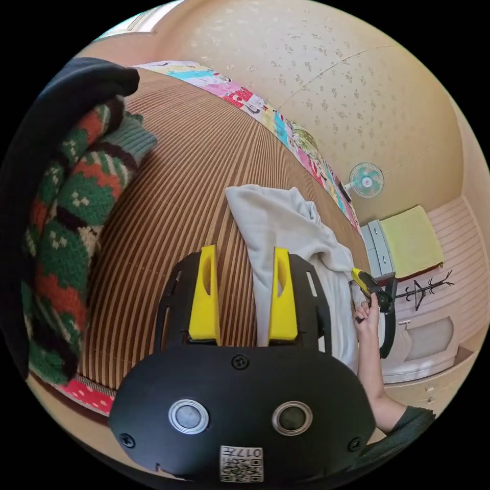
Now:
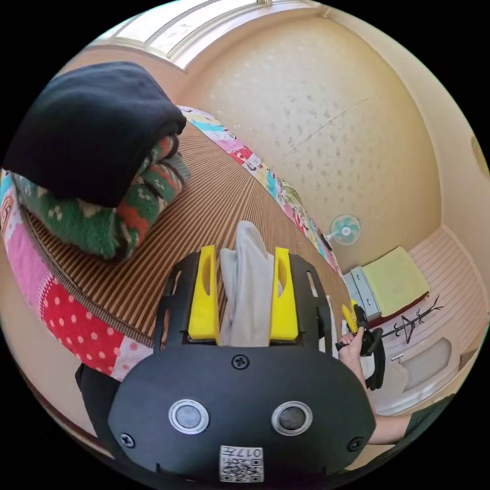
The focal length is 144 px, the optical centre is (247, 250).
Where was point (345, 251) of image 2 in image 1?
[364, 204]
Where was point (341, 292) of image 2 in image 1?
[359, 250]
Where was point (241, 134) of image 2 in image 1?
[236, 75]
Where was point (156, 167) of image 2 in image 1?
[82, 163]
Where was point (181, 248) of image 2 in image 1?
[152, 267]
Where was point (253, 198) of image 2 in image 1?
[259, 146]
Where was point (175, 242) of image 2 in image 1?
[141, 261]
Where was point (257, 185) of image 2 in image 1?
[263, 130]
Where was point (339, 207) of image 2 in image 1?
[360, 155]
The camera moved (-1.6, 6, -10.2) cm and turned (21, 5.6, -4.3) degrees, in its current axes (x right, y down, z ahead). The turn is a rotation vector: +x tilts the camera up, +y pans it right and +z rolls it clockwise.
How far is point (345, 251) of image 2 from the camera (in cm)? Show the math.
Match in image 1: (364, 204)
Lens distortion: too large to triangulate
Estimated depth: about 189.7 cm
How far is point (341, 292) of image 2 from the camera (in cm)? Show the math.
Match in image 1: (359, 250)
Lens distortion: too large to triangulate
Estimated depth: about 95.4 cm
